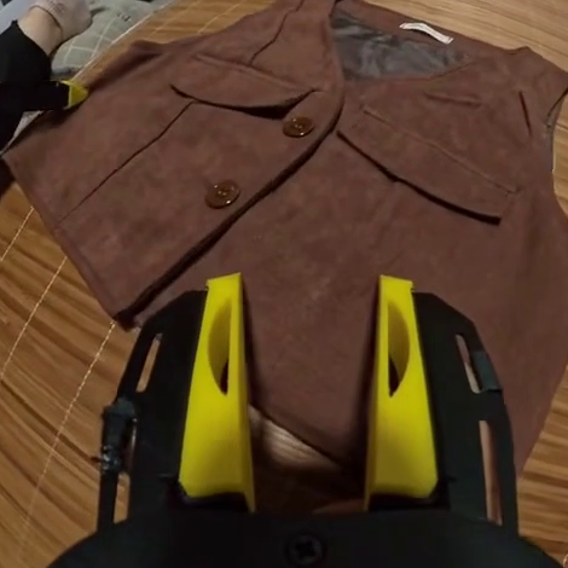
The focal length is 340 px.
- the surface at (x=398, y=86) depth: 29 centimetres.
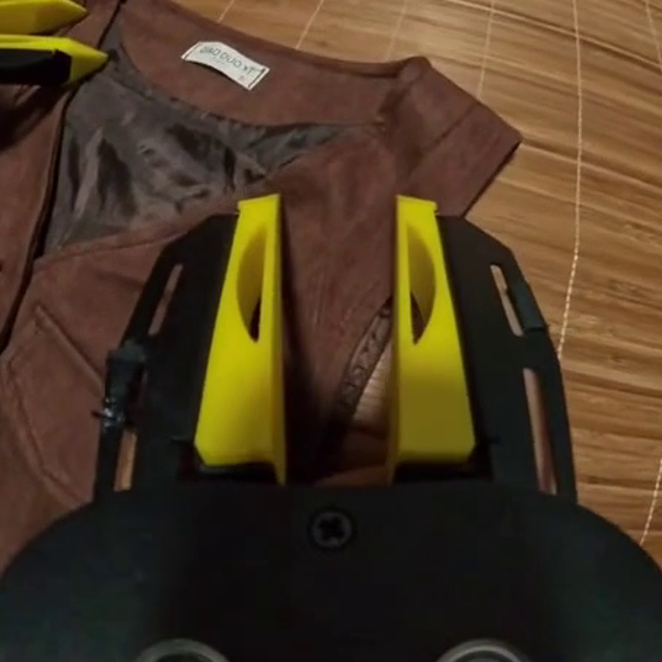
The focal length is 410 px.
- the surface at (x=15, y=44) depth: 19 centimetres.
